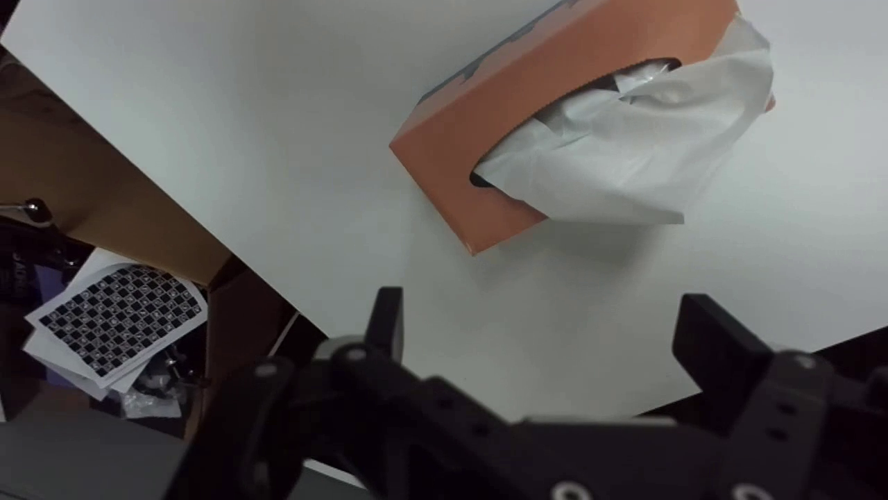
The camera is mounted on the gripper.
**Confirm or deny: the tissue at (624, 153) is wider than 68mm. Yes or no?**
Yes.

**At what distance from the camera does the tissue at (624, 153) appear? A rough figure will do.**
It's 30cm away.

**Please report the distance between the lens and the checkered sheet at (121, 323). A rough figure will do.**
Looks like 111cm.

